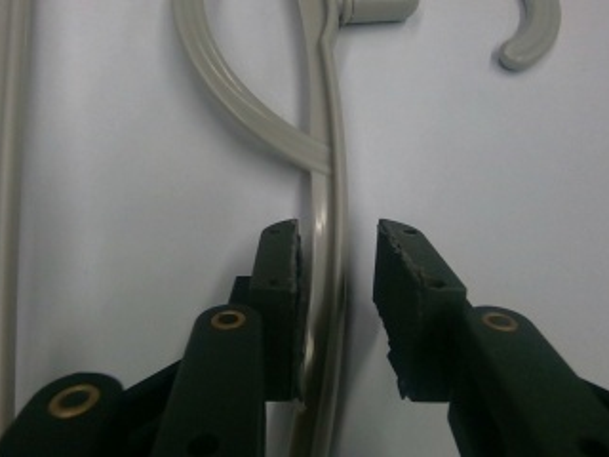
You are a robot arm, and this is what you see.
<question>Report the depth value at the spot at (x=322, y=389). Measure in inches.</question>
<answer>4.2</answer>
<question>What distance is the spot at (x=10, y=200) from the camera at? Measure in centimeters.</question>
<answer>10.4</answer>
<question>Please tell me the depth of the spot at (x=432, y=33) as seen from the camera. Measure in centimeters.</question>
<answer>17.5</answer>
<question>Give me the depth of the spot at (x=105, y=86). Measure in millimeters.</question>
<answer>131</answer>
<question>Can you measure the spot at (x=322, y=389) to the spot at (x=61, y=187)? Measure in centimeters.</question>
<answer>8.9</answer>
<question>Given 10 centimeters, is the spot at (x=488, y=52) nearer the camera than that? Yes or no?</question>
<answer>No.</answer>
